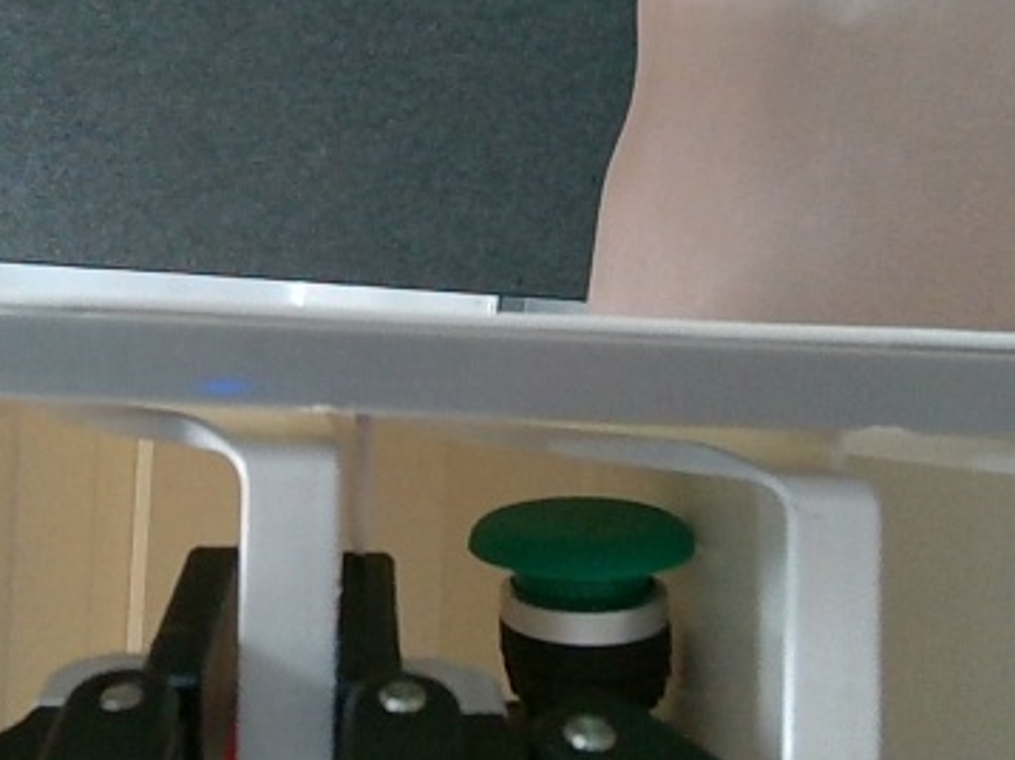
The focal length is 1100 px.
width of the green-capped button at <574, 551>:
2.0 centimeters
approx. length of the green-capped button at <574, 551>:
3.5 centimeters
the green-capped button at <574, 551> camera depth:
18.0 centimeters
